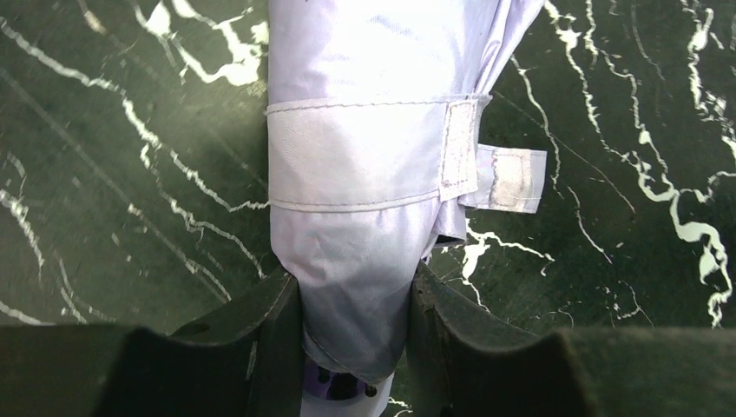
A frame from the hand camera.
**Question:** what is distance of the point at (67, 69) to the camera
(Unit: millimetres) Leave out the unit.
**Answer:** 123

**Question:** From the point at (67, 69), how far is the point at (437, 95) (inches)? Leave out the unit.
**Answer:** 4.8

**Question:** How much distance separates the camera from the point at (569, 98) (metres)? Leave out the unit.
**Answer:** 0.176

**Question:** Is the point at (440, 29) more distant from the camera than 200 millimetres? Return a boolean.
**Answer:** false

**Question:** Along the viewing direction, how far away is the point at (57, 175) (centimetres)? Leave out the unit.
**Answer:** 12.7

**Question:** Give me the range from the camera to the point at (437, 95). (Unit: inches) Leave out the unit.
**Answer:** 4.0

